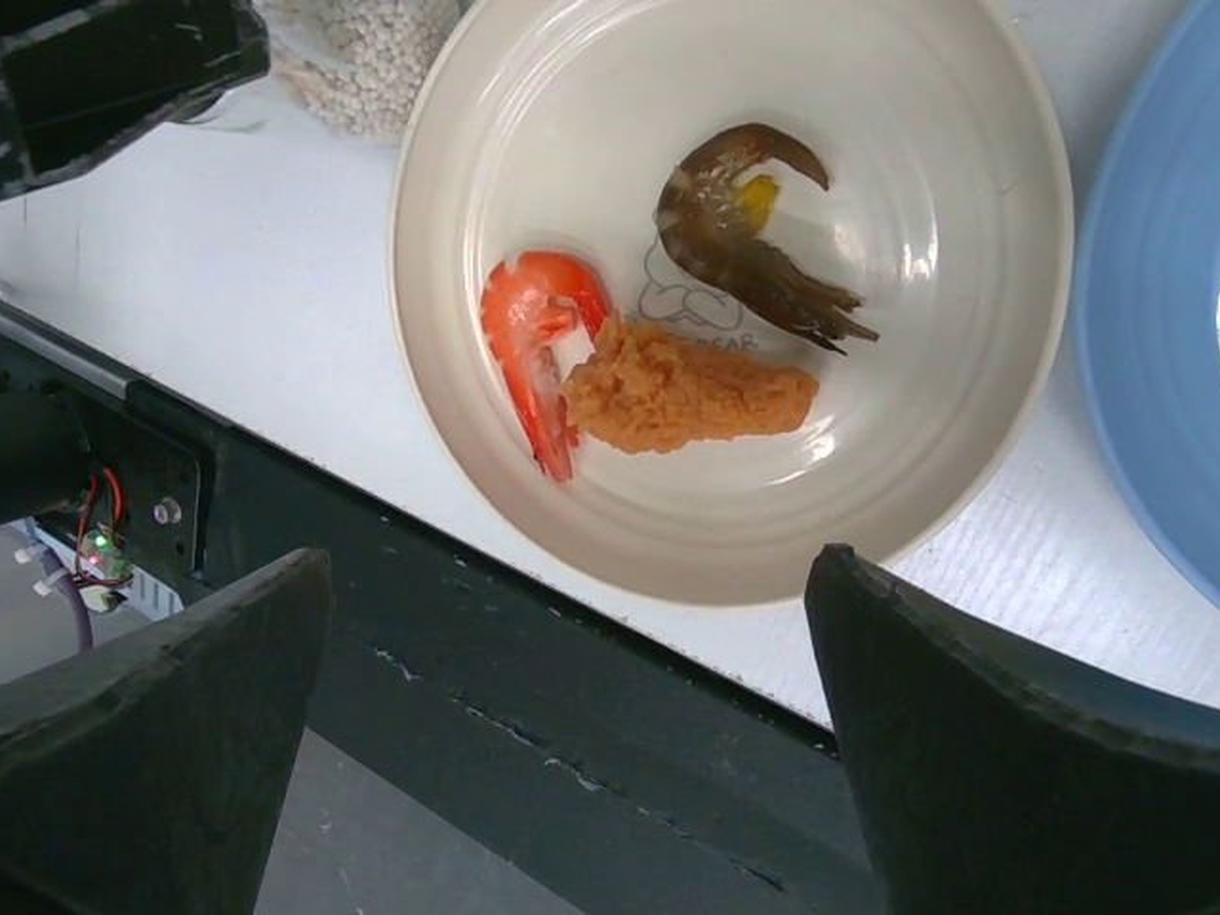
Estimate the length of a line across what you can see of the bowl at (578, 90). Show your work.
Physical size ~ 19.7 cm
Opposite edges: (393, 302), (1066, 302)
Size in the image = 1066 - 393 = 673 px
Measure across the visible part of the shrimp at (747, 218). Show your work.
Physical size ~ 5.9 cm
Opposite edges: (720, 131), (782, 328)
Size in the image = sqrt((782 - 720)**2 + (328 - 131)**2) = 207 px
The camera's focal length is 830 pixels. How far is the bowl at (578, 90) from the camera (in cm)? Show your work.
Distance = focal length * physical size / size in the image = 830 * 19.7 / 673 = 24.3 cm
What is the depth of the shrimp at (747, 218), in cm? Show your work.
Distance = focal length * physical size / size in the image = 830 * 5.9 / 207 = 23.7 cm
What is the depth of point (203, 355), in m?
0.370
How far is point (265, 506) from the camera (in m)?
0.378
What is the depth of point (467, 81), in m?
0.251
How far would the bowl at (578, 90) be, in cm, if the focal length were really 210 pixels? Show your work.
Distance = focal length * physical size / size in the image = 210 * 19.7 / 673 = 6.1 cm
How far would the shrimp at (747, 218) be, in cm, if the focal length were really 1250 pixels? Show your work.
Distance = focal length * physical size / size in the image = 1250 * 5.9 / 207 = 35.6 cm
